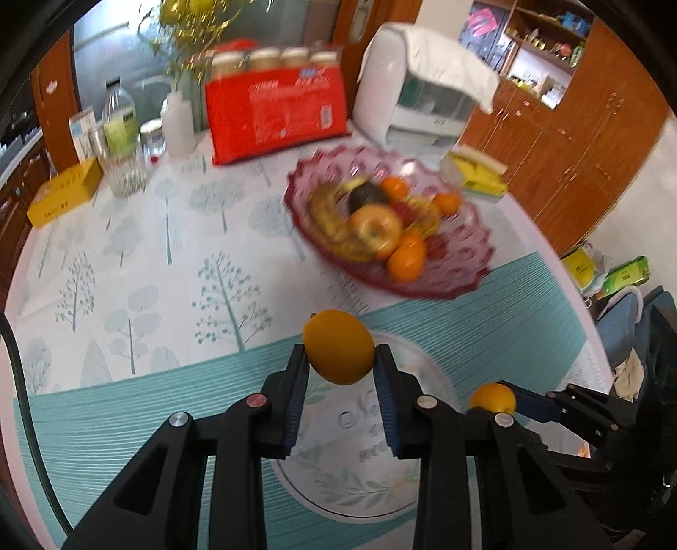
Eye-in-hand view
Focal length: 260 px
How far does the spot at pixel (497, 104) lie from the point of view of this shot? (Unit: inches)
53.4 in

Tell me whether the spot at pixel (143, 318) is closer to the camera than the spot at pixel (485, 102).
Yep

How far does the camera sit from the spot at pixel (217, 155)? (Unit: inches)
14.2 in

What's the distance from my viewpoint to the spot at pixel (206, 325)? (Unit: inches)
9.6 in

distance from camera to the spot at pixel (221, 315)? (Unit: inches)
10.0 in

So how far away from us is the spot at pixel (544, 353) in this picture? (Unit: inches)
12.1 in

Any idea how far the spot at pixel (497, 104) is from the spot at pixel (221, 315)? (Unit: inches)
89.8 in

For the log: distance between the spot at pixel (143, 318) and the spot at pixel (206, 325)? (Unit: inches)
3.2 in

